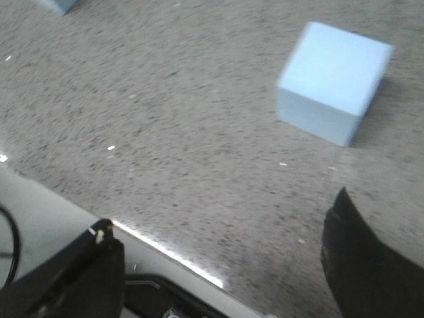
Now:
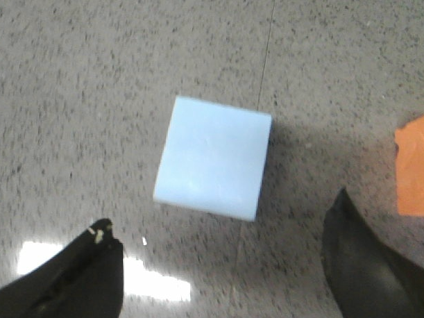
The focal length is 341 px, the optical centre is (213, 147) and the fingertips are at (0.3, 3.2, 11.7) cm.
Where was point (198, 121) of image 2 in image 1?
[327, 41]
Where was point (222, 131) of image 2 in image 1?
[345, 51]
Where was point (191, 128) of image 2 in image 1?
[320, 45]
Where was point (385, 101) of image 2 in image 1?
out of view
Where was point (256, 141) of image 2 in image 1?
[373, 61]
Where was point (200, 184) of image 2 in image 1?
[318, 83]
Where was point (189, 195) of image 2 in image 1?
[307, 89]
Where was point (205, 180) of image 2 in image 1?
[323, 81]
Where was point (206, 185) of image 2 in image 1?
[323, 84]
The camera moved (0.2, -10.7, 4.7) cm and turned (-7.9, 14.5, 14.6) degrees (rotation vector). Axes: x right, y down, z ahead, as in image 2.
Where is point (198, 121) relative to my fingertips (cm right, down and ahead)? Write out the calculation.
Same point in image 1: (327, 41)
Lens distortion: small
Corrected for the turn = (327, 41) rotated by (7.9, -14.5, -14.6) degrees = (205, -23)
Parallax in y = -23 - 121 = -144 px
Pixels from centre = -23 - 147 = -170 px
Depth = (focal length * move down - pixels from centre * move ahead) / parallax = (341 * (-10.7) - (-170) * 4.7) / (-144) = (-3648.7 - (-799)) / (-144) = -2849.7 / (-144) = 19.8 cm
Right of the camera = (x - centre x) * depth / focal length = (198 - 213) * 19.8 / 341 = -0.9 cm
Down from the camera = (y - centre y) * depth / focal length = (121 - 147) * 19.8 / 341 = -1.5 cm
From the fingertips = (right, down, depth) - fingertips = (-0.9, -1.5, 19.8) - (0.3, 3.2, 11.7) = (-1.2, -4.7, 8.1) cm
Between the fingers? no
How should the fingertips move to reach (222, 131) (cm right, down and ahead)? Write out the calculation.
Same point in image 1: (345, 51)
Lens distortion: small
Corrected for the turn = (345, 51) rotated by (7.9, -14.5, -14.6) degrees = (224, -15)
Parallax in y = -15 - 131 = -146 px
Pixels from centre = -15 - 147 = -162 px
Depth = (focal length * move down - pixels from centre * move ahead) / parallax = (341 * (-10.7) - (-162) * 4.7) / (-146) = (-3648.7 - (-761.4)) / (-146) = -2887.3 / (-146) = 19.8 cm
Right of the camera = (x - centre x) * depth / focal length = (222 - 213) * 19.8 / 341 = 0.5 cm
Down from the camera = (y - centre y) * depth / focal length = (131 - 147) * 19.8 / 341 = -0.9 cm
From the fingertips = (right, down, depth) - fingertips = (0.5, -0.9, 19.8) - (0.3, 3.2, 11.7) = (0.2, -4.1, 8.1) cm
Between the fingers? no
